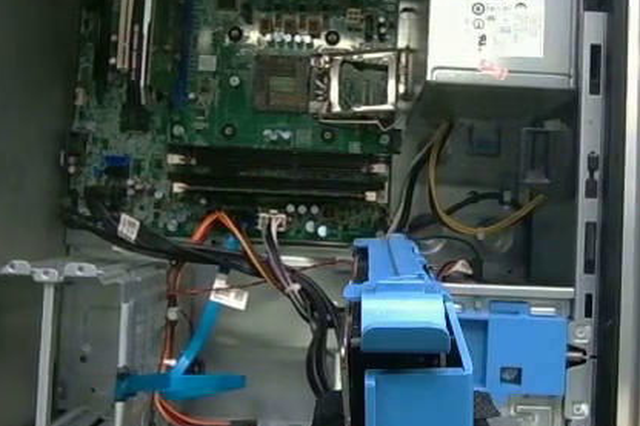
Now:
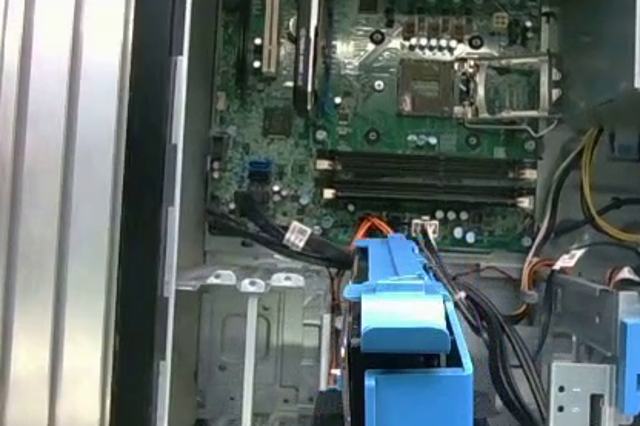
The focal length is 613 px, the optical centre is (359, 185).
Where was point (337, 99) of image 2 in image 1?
[191, 94]
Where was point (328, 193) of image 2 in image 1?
[177, 186]
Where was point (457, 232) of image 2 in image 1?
[309, 226]
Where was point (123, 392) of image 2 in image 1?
out of view
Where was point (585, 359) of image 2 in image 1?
hidden
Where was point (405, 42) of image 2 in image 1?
[262, 38]
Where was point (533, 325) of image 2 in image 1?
hidden
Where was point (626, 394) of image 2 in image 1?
hidden
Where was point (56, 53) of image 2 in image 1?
out of view
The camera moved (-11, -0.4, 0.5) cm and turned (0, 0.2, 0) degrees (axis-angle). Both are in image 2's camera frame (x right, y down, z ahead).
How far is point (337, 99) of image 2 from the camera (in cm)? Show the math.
Match in image 1: (191, 94)
Lens distortion: small
Without the rotation = (191, 94) rotated by (0, -0.2, 0) degrees = (189, 94)
Disparity in x = 189 − 337 = -148 px
Pixels from centre = 189 − 359 = -170 px
Depth = (focal length × move right − pixels from centre × move ahead) ÷ disparity = (613 × (-11) − (-170) × 0.5) ÷ (-148) = (-6743 − (-85)) ÷ (-148) = -6658 ÷ (-148) = 45.0 cm
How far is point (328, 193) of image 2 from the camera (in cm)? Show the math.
Match in image 1: (177, 186)
Lens distortion: small
Without the rotation = (177, 186) rotated by (0, -0.2, 0) degrees = (175, 186)
Disparity in x = 175 − 328 = -153 px
Pixels from centre = 175 − 359 = -184 px
Depth = (focal length × move right − pixels from centre × move ahead) ÷ disparity = (613 × (-11) − (-184) × 0.5) ÷ (-153) = (-6743 − (-92)) ÷ (-153) = -6651 ÷ (-153) = 43.5 cm
